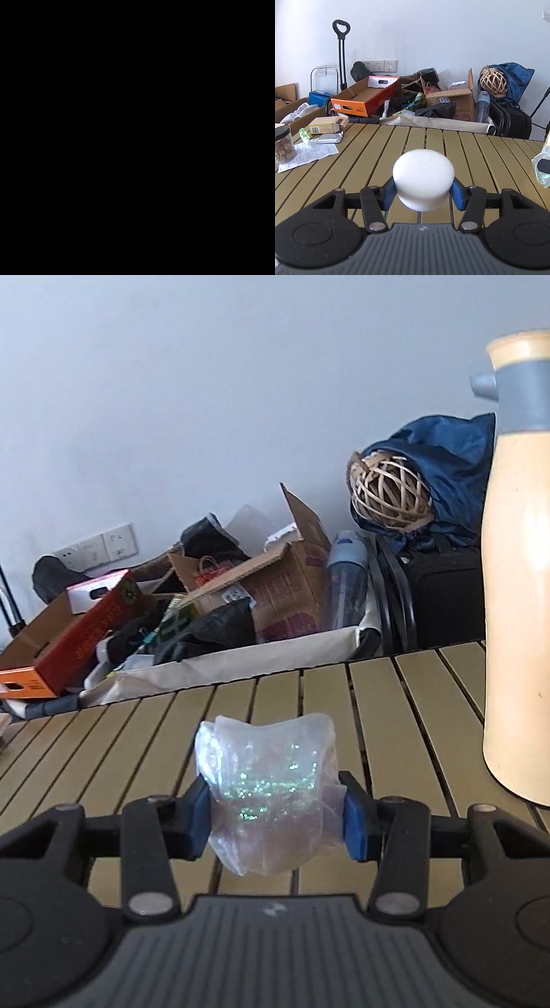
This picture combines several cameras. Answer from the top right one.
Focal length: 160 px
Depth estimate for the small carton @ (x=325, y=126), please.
Roughly 52.1 cm
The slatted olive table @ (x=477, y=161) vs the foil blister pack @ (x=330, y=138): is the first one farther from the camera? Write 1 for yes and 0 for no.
0
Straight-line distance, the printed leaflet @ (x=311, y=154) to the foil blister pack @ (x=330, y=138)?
Roughly 9.3 cm
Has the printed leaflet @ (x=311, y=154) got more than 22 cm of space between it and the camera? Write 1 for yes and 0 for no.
1
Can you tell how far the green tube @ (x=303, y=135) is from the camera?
Roughly 47.8 cm
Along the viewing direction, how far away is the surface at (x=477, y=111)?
Roughly 69.8 cm
